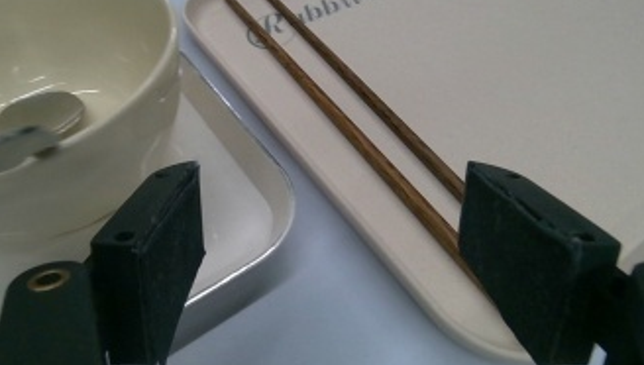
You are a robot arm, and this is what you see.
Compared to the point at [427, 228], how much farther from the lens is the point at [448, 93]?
5.1 centimetres
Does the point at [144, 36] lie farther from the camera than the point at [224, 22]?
no
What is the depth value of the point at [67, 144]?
10.6 centimetres
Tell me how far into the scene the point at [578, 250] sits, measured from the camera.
7.1 centimetres
